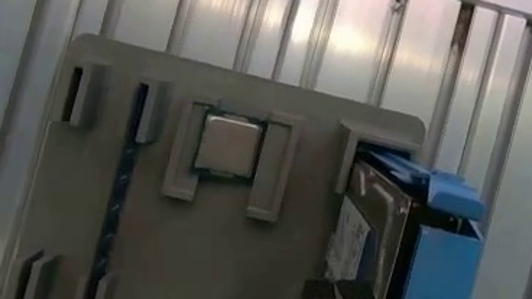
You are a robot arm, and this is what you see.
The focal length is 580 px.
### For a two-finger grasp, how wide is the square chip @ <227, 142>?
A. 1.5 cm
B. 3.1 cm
B. 3.1 cm

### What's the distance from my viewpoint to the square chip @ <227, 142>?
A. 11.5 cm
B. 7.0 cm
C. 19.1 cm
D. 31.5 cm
D. 31.5 cm

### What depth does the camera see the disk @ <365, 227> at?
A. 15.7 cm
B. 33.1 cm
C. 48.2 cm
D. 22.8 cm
D. 22.8 cm

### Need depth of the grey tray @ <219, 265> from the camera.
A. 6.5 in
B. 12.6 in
B. 12.6 in

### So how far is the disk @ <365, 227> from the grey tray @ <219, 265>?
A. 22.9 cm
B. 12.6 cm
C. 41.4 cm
B. 12.6 cm

